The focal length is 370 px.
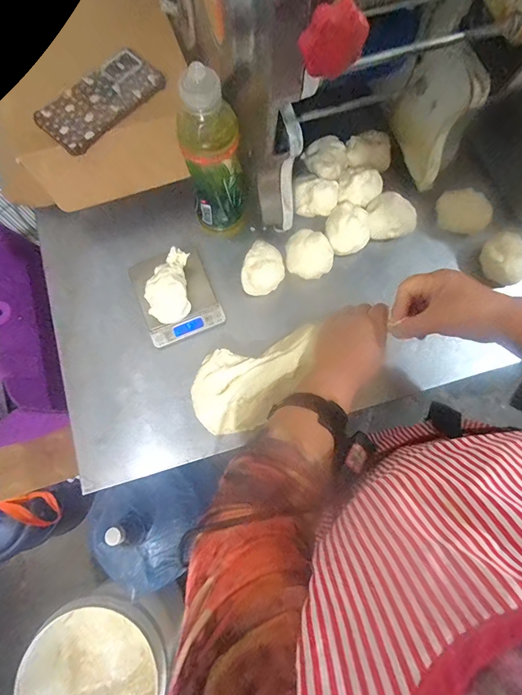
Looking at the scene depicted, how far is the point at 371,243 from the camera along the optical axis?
0.568 metres

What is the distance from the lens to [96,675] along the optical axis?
2.993 feet

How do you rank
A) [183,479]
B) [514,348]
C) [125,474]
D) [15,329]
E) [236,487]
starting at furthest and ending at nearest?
[183,479] → [15,329] → [125,474] → [514,348] → [236,487]

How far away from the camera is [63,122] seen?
0.483 metres

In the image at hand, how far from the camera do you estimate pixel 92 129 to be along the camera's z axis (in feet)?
1.586

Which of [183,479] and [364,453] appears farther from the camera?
[183,479]

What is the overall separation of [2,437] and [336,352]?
497 mm

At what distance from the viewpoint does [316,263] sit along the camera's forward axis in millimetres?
517

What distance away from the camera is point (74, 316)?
1.721 feet

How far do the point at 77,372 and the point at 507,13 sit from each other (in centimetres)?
60.4

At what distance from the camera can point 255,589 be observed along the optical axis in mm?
217

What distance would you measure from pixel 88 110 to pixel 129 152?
0.068 m

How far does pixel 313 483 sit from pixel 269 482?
0.040m

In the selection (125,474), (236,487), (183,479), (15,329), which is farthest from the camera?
(183,479)

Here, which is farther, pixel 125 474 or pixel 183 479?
pixel 183 479

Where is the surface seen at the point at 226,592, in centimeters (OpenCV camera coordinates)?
(-2.0, 14.6, 22.3)

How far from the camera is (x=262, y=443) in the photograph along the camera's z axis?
1.106ft

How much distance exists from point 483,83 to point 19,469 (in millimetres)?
827

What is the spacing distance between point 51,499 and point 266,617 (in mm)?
882

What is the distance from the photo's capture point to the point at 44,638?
895 mm

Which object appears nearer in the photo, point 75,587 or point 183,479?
point 183,479

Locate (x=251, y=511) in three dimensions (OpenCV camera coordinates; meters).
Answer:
(-0.008, 0.128, 0.291)

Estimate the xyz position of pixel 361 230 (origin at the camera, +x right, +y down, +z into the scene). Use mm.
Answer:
(143, -167, 533)
